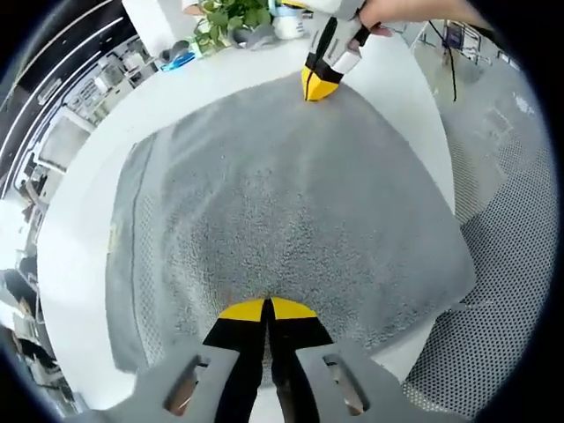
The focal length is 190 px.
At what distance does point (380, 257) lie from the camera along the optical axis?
116 millimetres

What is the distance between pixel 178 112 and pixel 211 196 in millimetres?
235

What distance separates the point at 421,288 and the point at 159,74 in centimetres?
106.5

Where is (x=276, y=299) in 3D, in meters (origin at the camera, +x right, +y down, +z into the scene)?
(0.001, 0.049, 0.101)

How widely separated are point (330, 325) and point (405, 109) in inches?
11.04

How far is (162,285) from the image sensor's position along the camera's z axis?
132 mm

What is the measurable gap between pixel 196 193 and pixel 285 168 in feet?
0.29

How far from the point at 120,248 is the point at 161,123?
0.23 metres

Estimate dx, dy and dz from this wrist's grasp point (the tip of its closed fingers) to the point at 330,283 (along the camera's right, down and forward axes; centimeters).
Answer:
(4.0, -0.4, -0.9)

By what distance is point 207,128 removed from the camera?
0.21m

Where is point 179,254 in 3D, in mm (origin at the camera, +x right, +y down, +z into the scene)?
(-81, 34, 141)

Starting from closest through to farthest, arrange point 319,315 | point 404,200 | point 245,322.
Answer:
point 245,322 < point 319,315 < point 404,200

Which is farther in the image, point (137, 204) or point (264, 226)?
point (137, 204)

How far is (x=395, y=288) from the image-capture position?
10.2cm

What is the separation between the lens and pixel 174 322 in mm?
118

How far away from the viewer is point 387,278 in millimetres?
108

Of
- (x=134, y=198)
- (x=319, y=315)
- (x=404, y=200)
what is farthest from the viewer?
(x=134, y=198)

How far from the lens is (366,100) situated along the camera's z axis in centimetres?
19.7

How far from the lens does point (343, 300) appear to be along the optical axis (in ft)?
0.35

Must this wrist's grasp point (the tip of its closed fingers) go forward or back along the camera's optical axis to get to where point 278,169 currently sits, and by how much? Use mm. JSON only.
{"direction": "forward", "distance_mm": 36}

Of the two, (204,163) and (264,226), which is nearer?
(264,226)

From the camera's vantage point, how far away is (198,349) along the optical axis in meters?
0.05

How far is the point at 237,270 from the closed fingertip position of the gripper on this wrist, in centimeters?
2.7

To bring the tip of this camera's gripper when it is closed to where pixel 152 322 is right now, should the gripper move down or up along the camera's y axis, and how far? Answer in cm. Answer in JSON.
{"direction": "down", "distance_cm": 4.6}

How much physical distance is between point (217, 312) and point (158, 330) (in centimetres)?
6.8

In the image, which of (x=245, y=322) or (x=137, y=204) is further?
(x=137, y=204)

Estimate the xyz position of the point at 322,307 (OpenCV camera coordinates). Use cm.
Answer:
(3.1, 5.9, 10.7)
